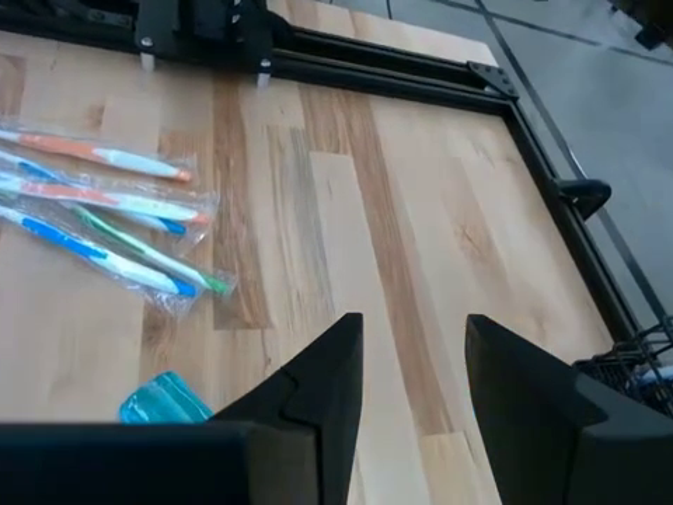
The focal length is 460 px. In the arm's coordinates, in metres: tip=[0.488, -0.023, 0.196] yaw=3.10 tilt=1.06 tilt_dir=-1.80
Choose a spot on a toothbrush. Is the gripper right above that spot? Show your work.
Toothbrush: pixel (149, 167)
Going straight down, the gripper lands at: (274, 497)
Error right in the image ≈ -0.130 m
Error up in the image ≈ 0.222 m
Image right, in the arm's axes = (cos(yaw), sin(yaw)) = (cos(3.10), sin(3.10)) = (-0.999, 0.042)
Image up, in the arm's axes = (-sin(yaw), cos(yaw)) = (-0.042, -0.999)
Move = error right × image right + error up × image up = -0.130 × (-0.999, 0.042) + 0.222 × (-0.042, -0.999) = (0.121, -0.227) m
Target = tip + move = (0.488, -0.023) + (0.121, -0.227) = (0.609, -0.250) m
Length of the move = √(0.121² + (-0.227)²) = 0.257 m
Lined up (within 0.02 m)? 0.257 ≥ 0.02, so no
